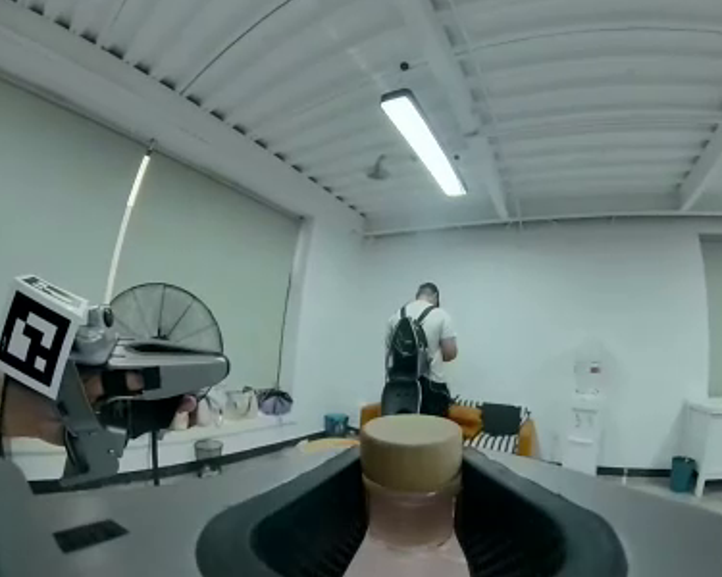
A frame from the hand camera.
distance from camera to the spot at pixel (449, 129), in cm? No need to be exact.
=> 212
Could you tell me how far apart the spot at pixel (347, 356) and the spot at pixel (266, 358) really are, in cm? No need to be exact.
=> 108
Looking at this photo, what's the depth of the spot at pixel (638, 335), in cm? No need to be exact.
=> 206
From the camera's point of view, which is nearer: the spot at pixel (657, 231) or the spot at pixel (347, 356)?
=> spot at pixel (657, 231)
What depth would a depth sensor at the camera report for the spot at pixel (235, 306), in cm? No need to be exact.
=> 289
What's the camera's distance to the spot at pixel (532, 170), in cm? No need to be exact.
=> 233
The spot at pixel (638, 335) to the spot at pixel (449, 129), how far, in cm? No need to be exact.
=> 262
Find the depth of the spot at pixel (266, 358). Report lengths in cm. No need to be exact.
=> 316
